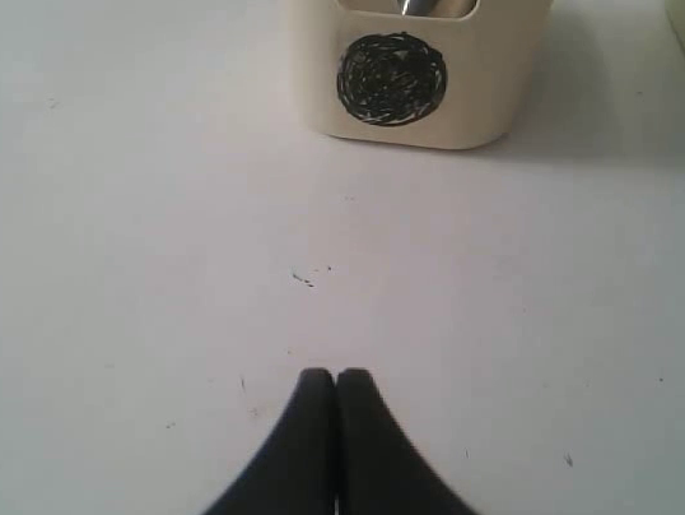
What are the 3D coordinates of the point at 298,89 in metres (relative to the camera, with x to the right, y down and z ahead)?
(-0.029, -0.112, 0.416)

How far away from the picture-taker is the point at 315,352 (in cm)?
29.7

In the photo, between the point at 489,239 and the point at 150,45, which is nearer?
the point at 489,239

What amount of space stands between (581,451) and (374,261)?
0.14 meters

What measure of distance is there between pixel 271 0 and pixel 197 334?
42.6 cm

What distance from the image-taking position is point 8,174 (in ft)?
1.29

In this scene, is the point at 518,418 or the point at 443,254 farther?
the point at 443,254

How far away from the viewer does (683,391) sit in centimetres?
28.9

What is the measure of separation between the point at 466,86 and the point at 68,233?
0.25 metres

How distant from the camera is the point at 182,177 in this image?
1.301 feet

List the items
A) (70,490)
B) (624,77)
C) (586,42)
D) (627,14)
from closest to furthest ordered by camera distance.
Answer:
(70,490), (624,77), (586,42), (627,14)

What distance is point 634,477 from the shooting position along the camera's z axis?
25.7 cm

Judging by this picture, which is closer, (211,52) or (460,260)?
(460,260)

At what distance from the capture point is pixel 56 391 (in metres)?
0.28

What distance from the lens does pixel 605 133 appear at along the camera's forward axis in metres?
0.45

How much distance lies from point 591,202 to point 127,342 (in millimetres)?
281

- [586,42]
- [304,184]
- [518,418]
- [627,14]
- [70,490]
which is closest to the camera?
[70,490]

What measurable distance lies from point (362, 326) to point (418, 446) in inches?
2.67

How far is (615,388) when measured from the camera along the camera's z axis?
28.9cm

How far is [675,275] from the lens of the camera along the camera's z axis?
34.5 cm

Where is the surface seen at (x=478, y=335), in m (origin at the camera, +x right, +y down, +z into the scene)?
(0.066, 0.038, 0.308)

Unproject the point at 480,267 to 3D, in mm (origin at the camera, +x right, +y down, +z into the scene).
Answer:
(75, 5, 345)

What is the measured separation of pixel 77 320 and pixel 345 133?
0.21 metres
